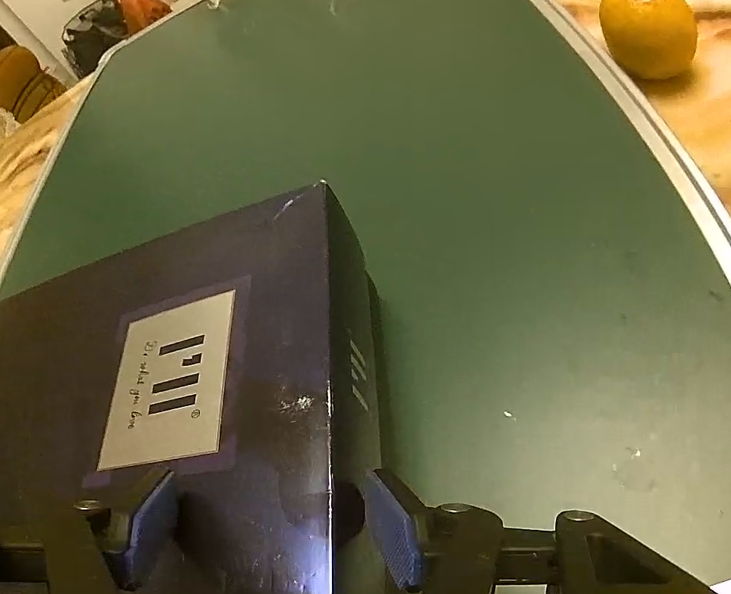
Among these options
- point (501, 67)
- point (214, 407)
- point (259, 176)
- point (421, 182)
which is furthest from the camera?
point (259, 176)

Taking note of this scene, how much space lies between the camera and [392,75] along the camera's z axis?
401 mm

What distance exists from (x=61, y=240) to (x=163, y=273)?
1.127 ft

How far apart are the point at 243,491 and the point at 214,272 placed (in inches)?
3.36

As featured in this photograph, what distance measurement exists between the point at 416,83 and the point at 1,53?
170.4 centimetres

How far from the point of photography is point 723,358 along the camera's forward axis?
194mm

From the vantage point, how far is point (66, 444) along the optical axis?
0.535 ft

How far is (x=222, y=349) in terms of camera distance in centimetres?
16.9

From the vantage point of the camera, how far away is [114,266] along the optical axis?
217 mm

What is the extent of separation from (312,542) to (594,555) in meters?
0.066

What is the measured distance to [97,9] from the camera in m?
1.926

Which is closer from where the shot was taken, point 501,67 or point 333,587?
point 333,587

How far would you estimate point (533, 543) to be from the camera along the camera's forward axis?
0.086m

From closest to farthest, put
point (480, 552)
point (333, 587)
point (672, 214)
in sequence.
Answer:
point (480, 552) < point (333, 587) < point (672, 214)

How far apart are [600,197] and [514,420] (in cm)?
12.4

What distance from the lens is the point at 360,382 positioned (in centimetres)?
17.1

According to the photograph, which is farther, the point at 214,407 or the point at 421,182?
the point at 421,182

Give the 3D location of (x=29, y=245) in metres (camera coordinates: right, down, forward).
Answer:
(-0.341, -0.059, 0.504)

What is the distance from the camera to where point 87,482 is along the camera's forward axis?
0.493 feet

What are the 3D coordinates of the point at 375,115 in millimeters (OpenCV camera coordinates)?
(10, -125, 378)

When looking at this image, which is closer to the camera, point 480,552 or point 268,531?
point 480,552

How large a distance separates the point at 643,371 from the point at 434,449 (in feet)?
0.302

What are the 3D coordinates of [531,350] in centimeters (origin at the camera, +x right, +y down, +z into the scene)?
(7.1, 2.2, 23.3)
